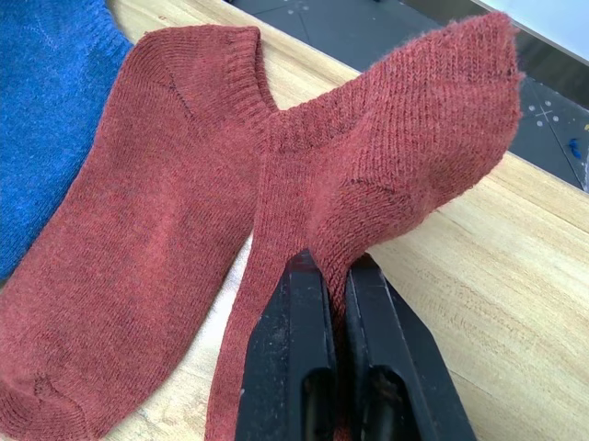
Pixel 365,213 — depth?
Around 74mm
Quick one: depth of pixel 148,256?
Around 147mm
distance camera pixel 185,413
Around 137mm
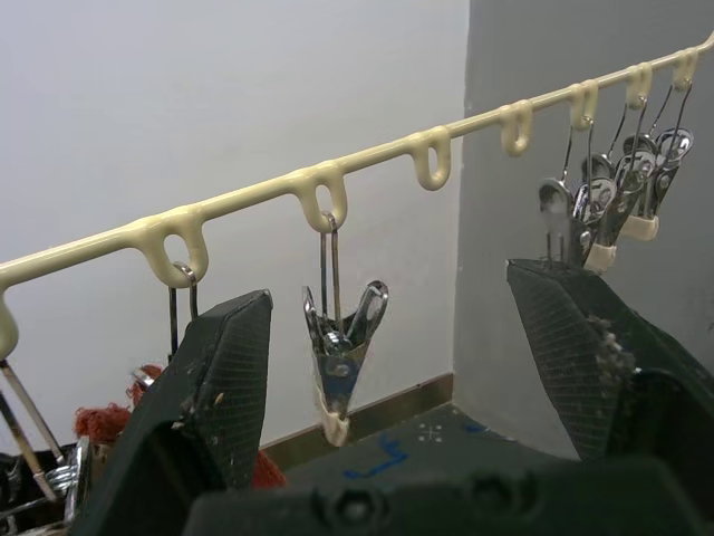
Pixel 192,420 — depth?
Around 63mm
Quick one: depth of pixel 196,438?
Around 63mm
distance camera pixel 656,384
Around 62mm
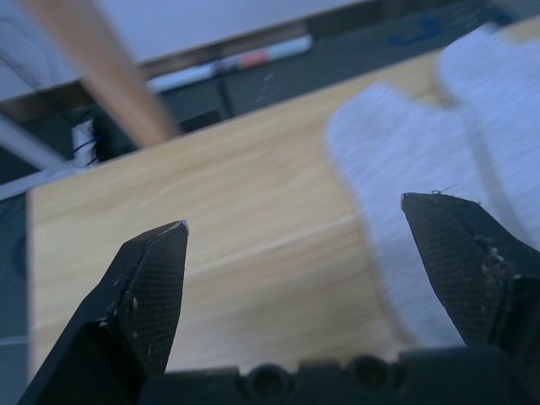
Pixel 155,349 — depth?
Around 75mm
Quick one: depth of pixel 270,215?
Around 214mm
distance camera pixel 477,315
Around 71mm
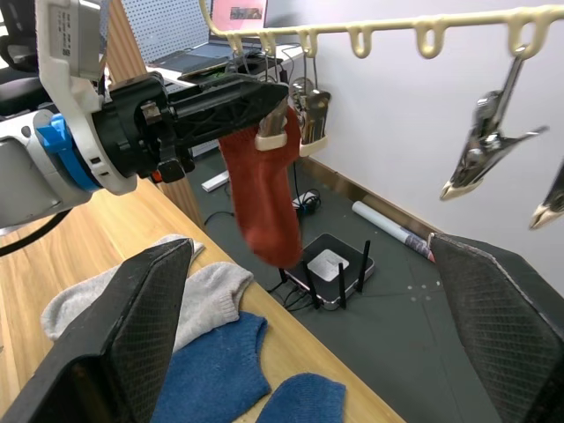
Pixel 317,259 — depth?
Around 1108mm
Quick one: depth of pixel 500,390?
Around 72mm
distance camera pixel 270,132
Around 229mm
